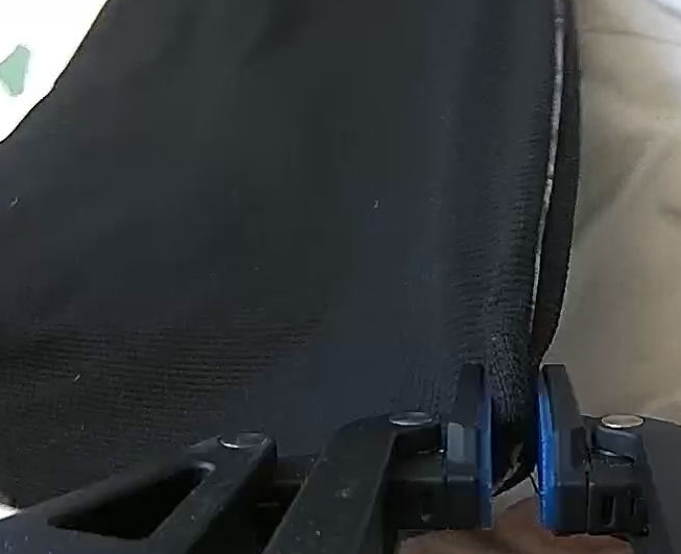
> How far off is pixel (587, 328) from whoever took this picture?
around 0.309 metres
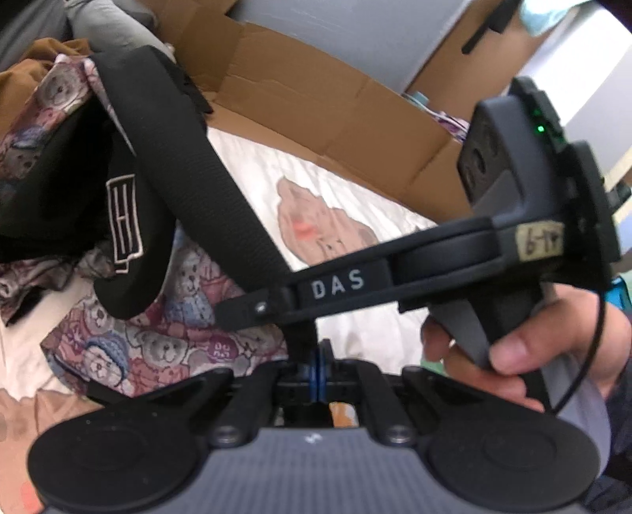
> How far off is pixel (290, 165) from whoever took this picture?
around 0.514 metres
